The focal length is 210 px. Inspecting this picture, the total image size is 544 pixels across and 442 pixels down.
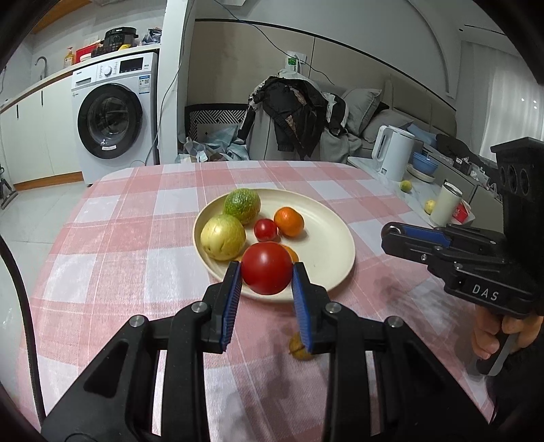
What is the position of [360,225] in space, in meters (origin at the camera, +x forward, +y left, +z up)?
(0.393, -0.191, -0.025)

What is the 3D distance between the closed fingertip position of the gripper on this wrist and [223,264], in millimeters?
151

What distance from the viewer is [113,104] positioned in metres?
1.209

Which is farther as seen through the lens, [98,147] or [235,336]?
[98,147]

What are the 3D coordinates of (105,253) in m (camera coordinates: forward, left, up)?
(0.238, 0.237, -0.059)

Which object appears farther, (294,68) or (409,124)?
(294,68)

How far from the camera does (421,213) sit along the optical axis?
2.369 ft

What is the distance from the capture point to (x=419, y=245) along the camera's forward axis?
0.503 feet

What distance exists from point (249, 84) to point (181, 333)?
105.85 inches

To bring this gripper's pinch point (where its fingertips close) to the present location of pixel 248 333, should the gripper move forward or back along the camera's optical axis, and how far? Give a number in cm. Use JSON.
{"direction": "forward", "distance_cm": 6.5}

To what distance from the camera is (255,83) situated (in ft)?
7.238

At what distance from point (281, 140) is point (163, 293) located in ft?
3.572

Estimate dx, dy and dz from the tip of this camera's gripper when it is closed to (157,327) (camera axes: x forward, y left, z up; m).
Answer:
(-0.063, 0.044, -0.012)

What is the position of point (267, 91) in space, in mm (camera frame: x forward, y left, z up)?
(1213, -9, 797)

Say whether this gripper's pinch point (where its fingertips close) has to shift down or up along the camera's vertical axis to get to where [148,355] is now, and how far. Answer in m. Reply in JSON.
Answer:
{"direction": "down", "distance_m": 0.017}

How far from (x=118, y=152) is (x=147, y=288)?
1.643 meters

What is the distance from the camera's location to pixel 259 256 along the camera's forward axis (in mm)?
123

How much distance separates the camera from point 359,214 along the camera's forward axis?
1.410 ft

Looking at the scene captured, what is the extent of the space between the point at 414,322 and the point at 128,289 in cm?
38.8

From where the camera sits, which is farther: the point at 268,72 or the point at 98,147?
the point at 268,72

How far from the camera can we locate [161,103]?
4.428 feet

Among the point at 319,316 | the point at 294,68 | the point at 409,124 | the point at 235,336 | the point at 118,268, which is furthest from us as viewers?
the point at 294,68

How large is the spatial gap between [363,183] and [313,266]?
0.412m

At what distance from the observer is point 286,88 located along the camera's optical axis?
111.8cm

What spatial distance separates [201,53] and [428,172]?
2604mm

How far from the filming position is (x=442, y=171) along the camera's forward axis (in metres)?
1.171

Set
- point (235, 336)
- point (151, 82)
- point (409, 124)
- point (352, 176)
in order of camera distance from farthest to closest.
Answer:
point (409, 124)
point (151, 82)
point (352, 176)
point (235, 336)
